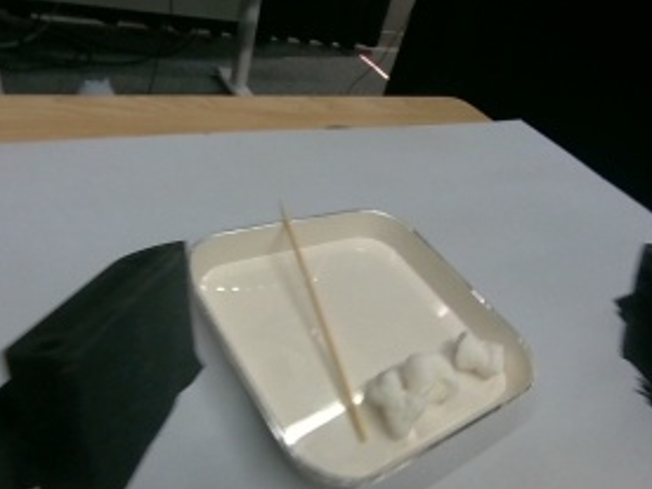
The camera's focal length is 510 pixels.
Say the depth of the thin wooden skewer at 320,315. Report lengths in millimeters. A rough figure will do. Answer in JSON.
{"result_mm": 271}
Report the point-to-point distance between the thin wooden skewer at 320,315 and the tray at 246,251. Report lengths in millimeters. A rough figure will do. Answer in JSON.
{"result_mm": 57}
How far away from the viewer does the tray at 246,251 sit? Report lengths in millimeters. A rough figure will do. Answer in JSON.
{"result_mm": 293}
